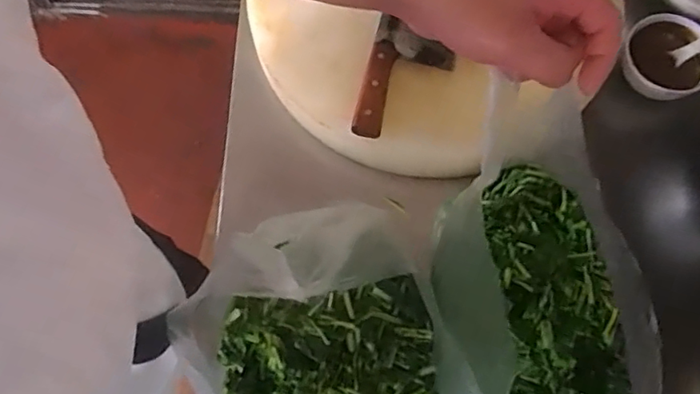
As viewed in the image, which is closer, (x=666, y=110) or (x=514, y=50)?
(x=514, y=50)

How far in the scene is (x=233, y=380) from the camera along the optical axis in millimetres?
569

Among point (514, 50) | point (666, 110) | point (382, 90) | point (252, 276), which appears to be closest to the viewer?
point (514, 50)

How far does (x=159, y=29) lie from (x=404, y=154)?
4.418ft

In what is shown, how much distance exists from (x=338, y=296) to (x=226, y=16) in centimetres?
141.7

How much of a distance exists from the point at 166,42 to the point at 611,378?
1565 mm

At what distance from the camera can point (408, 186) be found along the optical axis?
70.6cm

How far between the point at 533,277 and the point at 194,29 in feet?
4.84

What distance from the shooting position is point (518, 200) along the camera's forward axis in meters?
0.60

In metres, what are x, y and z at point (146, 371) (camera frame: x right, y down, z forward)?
(-0.150, 0.129, 0.413)

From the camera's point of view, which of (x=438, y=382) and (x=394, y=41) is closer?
(x=438, y=382)

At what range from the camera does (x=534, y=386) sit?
0.54m

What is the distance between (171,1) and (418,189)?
1.40m

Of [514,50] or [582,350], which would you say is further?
[582,350]

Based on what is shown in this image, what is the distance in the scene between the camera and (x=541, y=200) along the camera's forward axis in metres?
0.60

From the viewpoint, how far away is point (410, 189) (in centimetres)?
70.6

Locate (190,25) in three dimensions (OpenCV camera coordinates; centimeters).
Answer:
(-49.6, -53.3, 172.5)

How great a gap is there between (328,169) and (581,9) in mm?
452

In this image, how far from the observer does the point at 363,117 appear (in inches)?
24.13

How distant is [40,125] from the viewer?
0.915 ft

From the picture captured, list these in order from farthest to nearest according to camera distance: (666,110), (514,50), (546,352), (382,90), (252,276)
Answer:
(666,110) → (382,90) → (546,352) → (252,276) → (514,50)

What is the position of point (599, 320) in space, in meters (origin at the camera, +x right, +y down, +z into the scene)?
(0.252, 0.124, 0.554)

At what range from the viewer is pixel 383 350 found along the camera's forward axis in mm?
559
